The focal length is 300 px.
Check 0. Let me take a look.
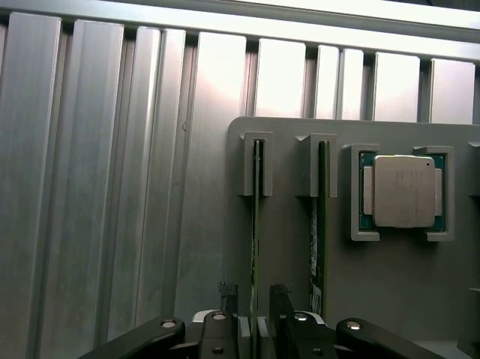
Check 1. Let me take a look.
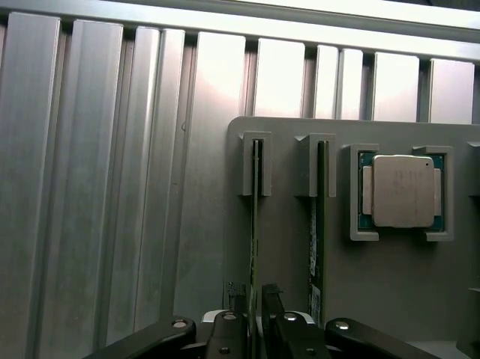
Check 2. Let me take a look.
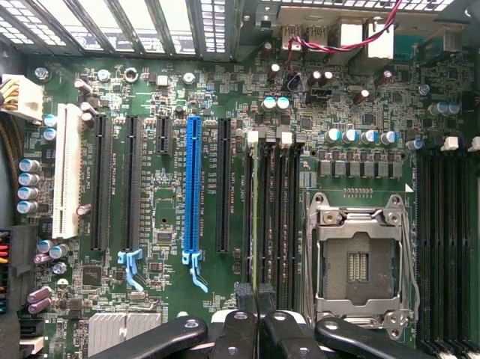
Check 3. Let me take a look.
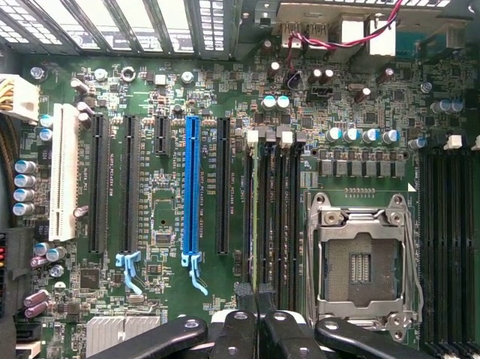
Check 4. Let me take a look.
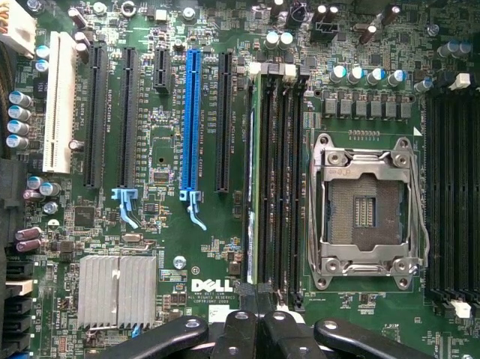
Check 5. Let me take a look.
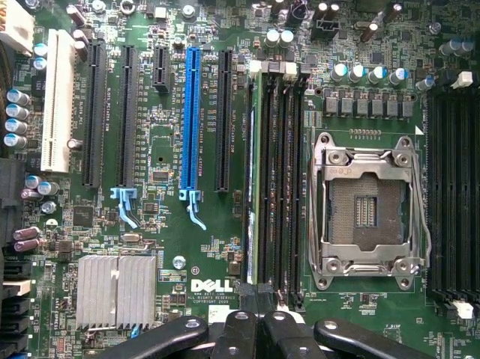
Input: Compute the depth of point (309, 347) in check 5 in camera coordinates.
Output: about 78 millimetres
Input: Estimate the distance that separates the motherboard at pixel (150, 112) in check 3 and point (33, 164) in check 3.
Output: about 83 millimetres
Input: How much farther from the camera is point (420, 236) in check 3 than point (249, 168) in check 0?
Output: 44 millimetres
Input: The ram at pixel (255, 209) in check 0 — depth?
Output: about 158 millimetres
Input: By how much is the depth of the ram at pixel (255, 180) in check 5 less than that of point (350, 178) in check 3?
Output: 30 millimetres
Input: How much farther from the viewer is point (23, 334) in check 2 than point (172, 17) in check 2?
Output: about 30 millimetres
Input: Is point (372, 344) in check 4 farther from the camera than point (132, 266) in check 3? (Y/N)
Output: N
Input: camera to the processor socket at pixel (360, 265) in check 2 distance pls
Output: about 205 millimetres
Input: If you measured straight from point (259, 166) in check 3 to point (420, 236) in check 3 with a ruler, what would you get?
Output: about 126 millimetres
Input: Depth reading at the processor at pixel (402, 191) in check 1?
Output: about 173 millimetres
